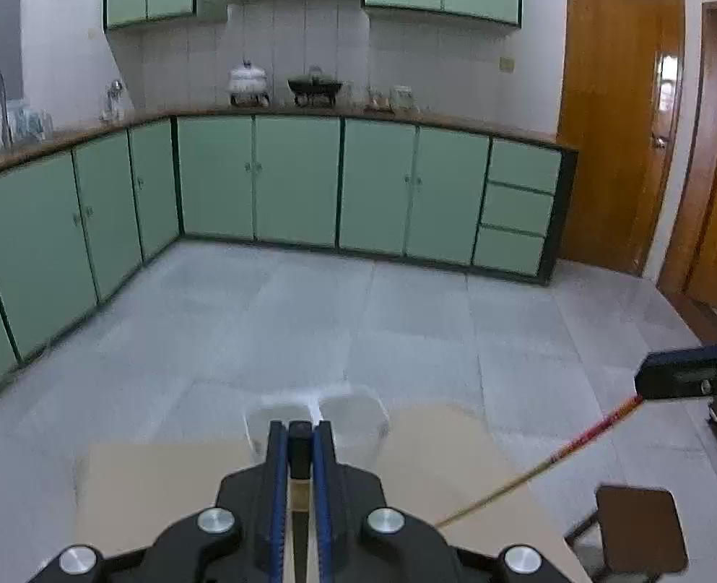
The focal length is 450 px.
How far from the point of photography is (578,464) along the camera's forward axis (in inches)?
47.91

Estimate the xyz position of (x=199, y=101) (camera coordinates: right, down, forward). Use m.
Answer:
(-1.003, -1.278, 2.612)

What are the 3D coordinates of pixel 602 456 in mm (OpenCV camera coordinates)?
(832, 519, 1244)

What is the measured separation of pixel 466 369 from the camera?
63.79 inches

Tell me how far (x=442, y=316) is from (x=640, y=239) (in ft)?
5.995

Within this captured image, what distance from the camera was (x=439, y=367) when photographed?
1623 millimetres

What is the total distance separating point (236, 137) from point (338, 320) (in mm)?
1144

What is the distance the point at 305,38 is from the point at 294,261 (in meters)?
1.392

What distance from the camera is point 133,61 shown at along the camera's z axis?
240.2cm

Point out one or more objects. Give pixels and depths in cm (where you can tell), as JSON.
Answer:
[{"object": "table", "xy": [152, 484], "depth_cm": 47.1}, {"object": "black chopstick", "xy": [300, 563]}, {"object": "brown stool", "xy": [643, 534], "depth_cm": 73.1}]

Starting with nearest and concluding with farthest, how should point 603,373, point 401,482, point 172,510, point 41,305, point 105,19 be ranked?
point 172,510, point 401,482, point 41,305, point 603,373, point 105,19

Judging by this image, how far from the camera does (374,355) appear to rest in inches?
64.77

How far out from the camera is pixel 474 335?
1838 mm

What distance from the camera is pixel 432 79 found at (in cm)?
242.1

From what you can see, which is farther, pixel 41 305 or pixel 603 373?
pixel 603 373

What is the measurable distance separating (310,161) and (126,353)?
1.309m

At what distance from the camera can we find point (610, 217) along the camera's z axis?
2621 millimetres

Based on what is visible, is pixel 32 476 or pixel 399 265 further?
pixel 399 265
